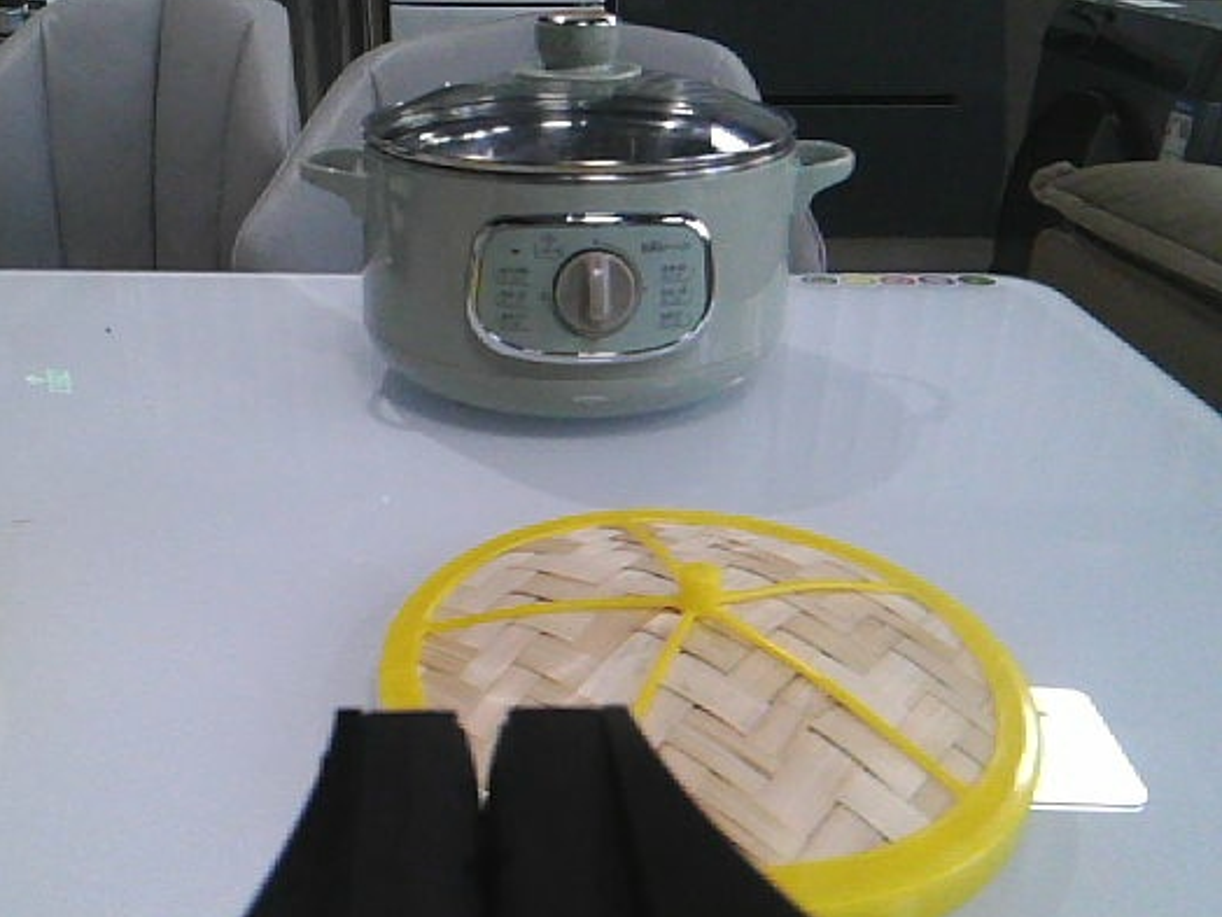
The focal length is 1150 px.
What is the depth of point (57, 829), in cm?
35.7
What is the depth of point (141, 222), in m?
1.561
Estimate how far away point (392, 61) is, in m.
1.015
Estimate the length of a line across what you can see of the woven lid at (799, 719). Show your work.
Real span: about 21.5 cm
Edge pixels: (452, 564), (1020, 818)
Span in the image = sqrt((1020 - 452)^2 + (818 - 564)^2) = 622 px
